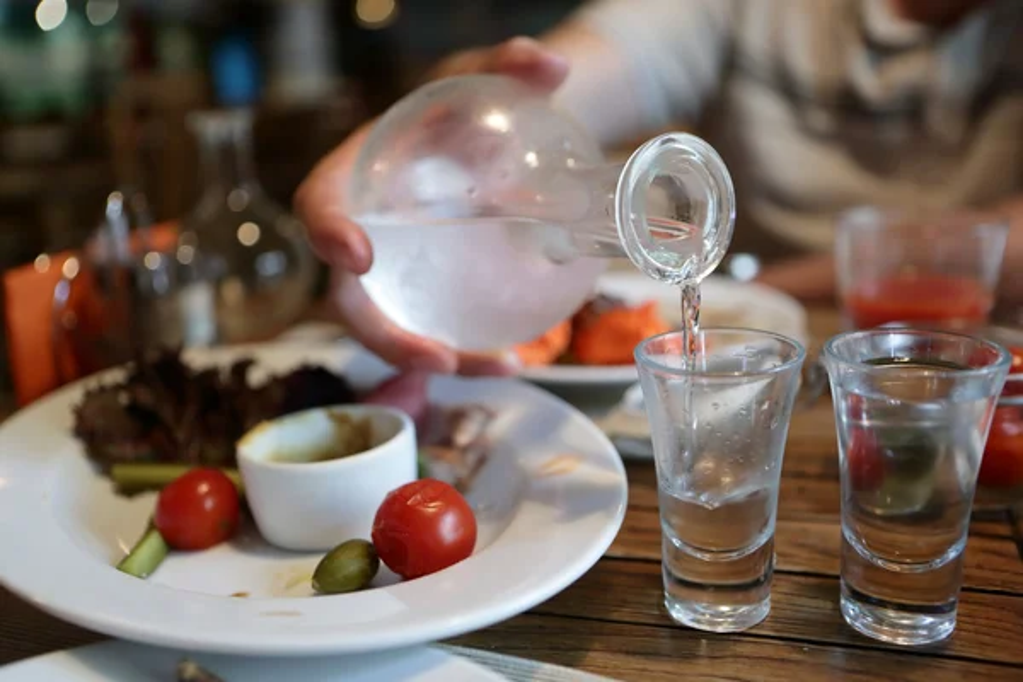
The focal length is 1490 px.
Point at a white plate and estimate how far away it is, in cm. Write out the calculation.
Position in the image: (667, 297)
Opposite edges: (520, 372), (786, 294)
Span in the image = √((786 - 520)² + (372 - 294)²) = 277 px
Real span ≈ 12.5 cm
Depth = focal length · real span / span in the image = 1490 · 12.5 / 277 = 67.2 cm
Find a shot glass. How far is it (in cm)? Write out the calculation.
Position in the image: (909, 473)
Opposite edges: (899, 643), (919, 333)
Span in the image = √((919 - 899)² + (643 - 333)²) = 311 px
Real span ≈ 8.8 cm
Depth = focal length · real span / span in the image = 1490 · 8.8 / 311 = 42.2 cm
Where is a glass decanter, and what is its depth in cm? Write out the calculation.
Position in the image: (520, 212)
Opposite edges: (353, 212), (732, 212)
Span in the image = 732 - 353 = 379 px
Real span ≈ 12.6 cm
Depth = focal length · real span / span in the image = 1490 · 12.6 / 379 = 49.5 cm
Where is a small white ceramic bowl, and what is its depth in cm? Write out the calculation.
Position in the image: (323, 483)
Opposite edges: (249, 502), (415, 444)
Span in the image = √((415 - 249)² + (502 - 444)²) = 176 px
Real span ≈ 5.6 cm
Depth = focal length · real span / span in the image = 1490 · 5.6 / 176 = 47.4 cm
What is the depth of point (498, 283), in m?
0.499
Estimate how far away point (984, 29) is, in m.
0.824
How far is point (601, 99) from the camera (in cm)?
83.0
